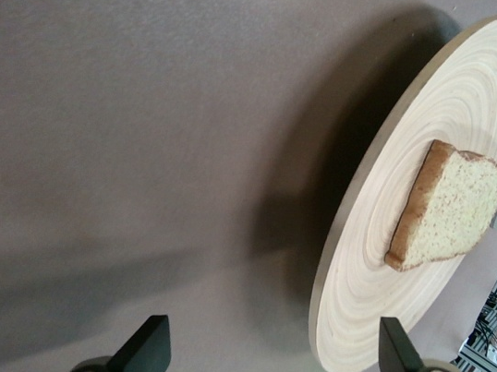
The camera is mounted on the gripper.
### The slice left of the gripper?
Nope

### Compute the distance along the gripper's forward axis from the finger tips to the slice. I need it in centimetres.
16.1

